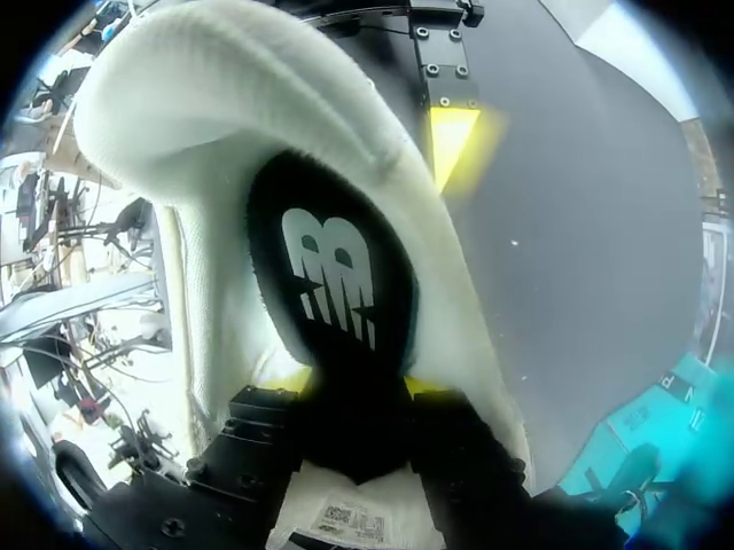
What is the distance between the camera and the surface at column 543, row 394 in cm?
around 11.8 centimeters
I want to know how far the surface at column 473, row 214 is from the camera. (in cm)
around 11.0 centimeters
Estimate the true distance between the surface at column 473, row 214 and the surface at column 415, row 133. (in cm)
around 5.1 centimeters
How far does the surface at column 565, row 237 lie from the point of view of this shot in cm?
around 10.0 centimeters
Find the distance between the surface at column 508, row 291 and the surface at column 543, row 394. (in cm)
around 8.9 centimeters
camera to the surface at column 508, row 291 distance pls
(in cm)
around 11.3 centimeters
